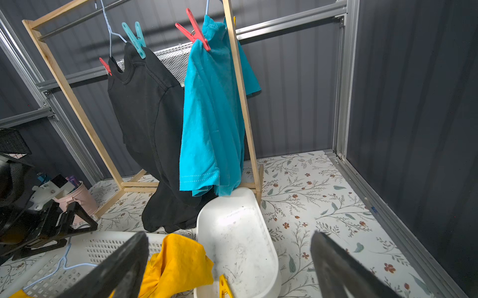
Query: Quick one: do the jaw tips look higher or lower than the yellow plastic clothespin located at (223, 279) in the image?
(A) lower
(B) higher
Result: (B) higher
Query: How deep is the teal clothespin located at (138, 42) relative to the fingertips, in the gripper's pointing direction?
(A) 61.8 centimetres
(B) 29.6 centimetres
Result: (B) 29.6 centimetres
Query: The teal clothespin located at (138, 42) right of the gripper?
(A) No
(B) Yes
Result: (A) No
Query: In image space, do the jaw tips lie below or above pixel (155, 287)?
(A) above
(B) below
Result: (A) above
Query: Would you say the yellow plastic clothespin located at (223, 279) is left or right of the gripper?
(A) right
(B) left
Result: (B) left
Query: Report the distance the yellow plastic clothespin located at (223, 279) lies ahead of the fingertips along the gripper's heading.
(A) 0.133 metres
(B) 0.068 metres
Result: (A) 0.133 metres
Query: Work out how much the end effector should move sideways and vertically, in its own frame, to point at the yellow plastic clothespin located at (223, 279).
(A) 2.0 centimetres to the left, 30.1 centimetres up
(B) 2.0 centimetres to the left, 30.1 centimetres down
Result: (B) 2.0 centimetres to the left, 30.1 centimetres down
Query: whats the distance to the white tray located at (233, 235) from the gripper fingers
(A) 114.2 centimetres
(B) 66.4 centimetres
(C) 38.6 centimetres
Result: (C) 38.6 centimetres
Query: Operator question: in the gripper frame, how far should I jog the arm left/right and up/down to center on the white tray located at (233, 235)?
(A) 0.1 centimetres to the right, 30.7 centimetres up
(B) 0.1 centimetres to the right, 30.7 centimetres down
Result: (B) 0.1 centimetres to the right, 30.7 centimetres down
